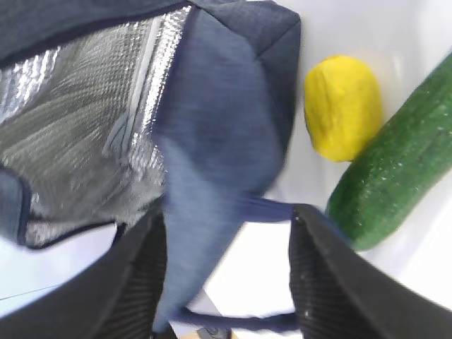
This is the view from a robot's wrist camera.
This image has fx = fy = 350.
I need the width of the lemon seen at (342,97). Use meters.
0.041 meters.
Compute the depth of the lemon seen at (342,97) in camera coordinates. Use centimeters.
18.7 centimeters.
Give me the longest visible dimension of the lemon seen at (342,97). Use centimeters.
6.0 centimeters.
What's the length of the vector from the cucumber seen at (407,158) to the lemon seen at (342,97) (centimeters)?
4.9 centimeters.
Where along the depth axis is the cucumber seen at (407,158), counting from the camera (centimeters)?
15.6 centimeters.
